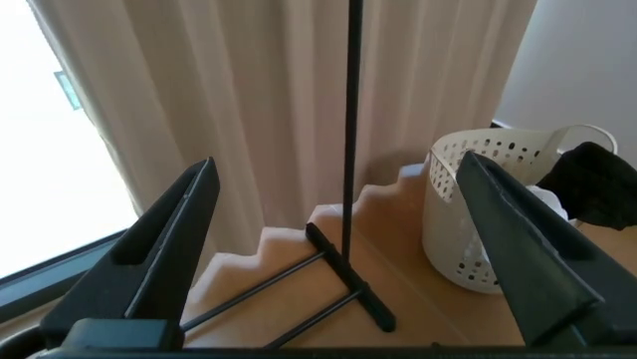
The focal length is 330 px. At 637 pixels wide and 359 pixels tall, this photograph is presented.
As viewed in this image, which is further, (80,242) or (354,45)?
(80,242)

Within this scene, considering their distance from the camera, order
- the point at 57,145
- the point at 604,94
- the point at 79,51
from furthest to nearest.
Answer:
the point at 604,94 → the point at 57,145 → the point at 79,51

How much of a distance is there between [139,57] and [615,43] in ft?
4.67

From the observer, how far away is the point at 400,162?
125.1cm

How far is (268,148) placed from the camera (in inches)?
36.32

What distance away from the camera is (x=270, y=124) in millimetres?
873

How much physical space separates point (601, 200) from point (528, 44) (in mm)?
817

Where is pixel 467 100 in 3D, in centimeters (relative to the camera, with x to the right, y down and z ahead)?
(60.2, -32.5, 128.4)

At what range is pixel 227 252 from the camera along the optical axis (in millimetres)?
1039

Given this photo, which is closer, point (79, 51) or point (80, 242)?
point (79, 51)

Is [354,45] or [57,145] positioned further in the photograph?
[57,145]

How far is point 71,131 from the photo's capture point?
843 mm

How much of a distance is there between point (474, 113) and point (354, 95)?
38.59 inches

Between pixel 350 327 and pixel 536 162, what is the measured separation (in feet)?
2.50

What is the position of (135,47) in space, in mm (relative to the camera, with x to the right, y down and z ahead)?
(-337, -252, 599)

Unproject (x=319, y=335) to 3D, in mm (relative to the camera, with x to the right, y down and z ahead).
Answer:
(10, 418, 880)

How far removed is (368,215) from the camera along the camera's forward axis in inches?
48.28

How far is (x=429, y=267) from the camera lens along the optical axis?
104.2 centimetres

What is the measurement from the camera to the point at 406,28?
3.007 ft

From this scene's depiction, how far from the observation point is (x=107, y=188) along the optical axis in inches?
38.67

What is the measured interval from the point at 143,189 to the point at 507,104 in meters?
1.47

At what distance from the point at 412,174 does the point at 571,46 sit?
729 mm

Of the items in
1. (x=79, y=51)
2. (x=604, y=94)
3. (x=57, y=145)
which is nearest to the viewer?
(x=79, y=51)
